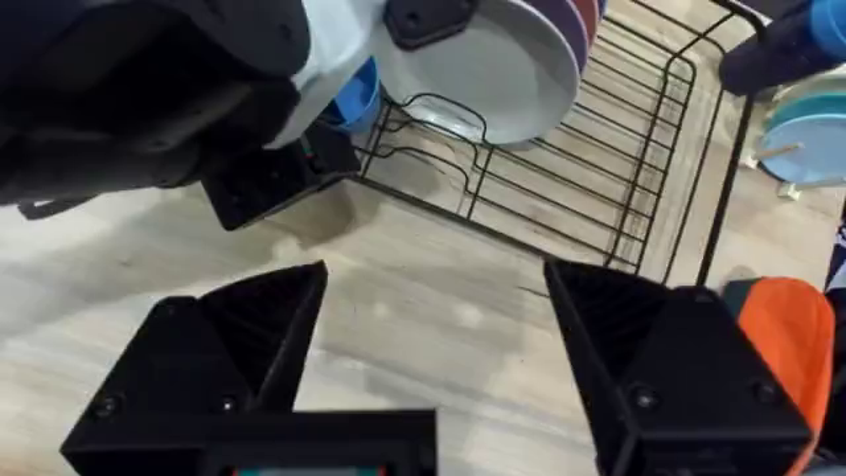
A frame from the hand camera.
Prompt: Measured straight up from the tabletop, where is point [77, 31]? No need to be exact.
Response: 350 millimeters

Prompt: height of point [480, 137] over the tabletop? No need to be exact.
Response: 16 millimeters

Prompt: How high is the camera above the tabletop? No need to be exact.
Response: 467 millimeters

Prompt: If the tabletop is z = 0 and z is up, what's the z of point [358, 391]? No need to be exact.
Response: 0 millimeters

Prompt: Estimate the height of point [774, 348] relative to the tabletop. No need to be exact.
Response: 61 millimeters

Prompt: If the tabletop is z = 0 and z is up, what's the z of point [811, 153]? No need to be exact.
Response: 57 millimeters

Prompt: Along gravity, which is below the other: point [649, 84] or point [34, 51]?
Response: point [649, 84]

